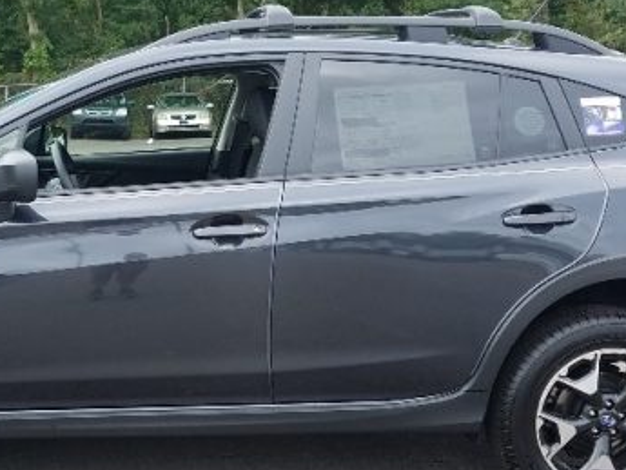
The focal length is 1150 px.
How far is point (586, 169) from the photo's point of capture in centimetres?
432

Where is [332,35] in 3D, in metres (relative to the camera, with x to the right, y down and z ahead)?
(0.07, -0.76, 4.46)

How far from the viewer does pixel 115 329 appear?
3.93 m

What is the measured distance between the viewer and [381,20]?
4548 mm

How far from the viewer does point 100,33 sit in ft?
134

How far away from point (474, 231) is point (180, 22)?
39.2 meters

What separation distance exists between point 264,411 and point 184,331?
42cm

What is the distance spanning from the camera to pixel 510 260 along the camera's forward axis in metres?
4.17

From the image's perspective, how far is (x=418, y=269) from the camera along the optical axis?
4.12m

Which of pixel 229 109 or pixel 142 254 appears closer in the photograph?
pixel 142 254

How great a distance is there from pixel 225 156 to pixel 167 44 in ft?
1.77

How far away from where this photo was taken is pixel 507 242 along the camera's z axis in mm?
4167

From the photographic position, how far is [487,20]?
4.67 m

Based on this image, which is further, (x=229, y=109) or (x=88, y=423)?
(x=229, y=109)

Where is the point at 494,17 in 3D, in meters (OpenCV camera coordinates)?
(0.71, -0.87, 4.76)

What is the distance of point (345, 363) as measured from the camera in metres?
4.11

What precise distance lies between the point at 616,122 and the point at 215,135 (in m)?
1.60

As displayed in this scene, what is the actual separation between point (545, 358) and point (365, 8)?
4215 centimetres

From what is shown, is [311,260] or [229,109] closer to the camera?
[311,260]

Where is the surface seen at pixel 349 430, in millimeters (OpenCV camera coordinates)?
(128, 708, 4182)

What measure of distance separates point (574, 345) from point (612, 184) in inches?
23.5
